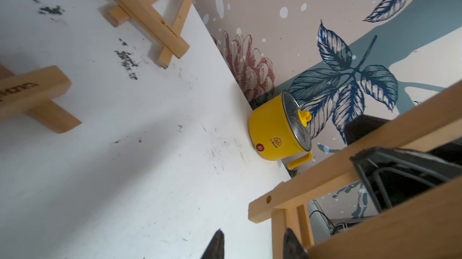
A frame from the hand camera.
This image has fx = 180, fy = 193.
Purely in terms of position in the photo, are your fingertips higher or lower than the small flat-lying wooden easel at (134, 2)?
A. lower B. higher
A
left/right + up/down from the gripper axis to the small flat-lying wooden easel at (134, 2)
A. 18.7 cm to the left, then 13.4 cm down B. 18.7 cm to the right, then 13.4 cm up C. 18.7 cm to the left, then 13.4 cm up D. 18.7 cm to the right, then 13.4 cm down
C
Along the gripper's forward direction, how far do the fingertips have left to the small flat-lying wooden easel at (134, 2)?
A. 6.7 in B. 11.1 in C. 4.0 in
B
